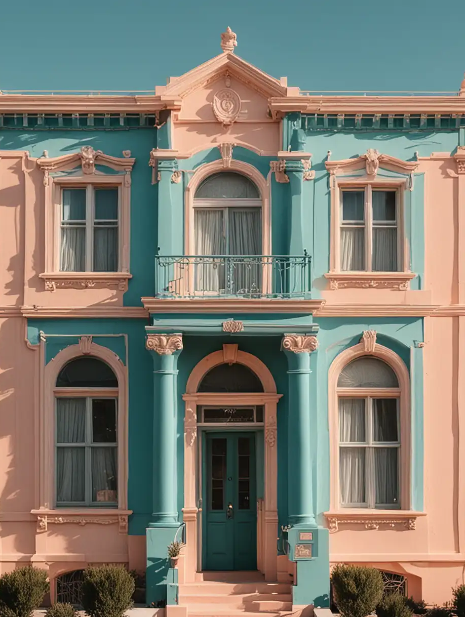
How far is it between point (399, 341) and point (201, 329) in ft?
13.0

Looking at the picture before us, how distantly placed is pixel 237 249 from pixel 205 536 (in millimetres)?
5678

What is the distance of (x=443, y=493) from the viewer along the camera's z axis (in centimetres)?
1766

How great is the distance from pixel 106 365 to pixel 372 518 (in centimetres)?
594

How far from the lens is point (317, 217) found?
60.1 ft

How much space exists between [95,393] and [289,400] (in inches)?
153

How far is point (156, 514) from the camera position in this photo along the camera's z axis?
16.5 m

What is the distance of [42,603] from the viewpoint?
16969 mm

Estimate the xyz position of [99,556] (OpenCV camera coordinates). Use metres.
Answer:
(-2.52, 4.70, 17.19)

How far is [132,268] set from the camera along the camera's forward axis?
18.1 m

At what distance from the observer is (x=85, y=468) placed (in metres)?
17.7

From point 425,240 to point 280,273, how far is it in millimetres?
3083

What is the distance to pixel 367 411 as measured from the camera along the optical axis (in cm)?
1791

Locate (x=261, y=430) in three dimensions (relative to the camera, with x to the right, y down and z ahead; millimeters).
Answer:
(565, 2417, 18072)

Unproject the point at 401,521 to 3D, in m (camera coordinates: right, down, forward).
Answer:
(3.22, 4.06, 17.34)

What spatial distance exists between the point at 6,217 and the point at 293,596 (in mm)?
9169

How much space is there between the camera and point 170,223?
17825 mm

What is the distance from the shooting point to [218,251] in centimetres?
1817
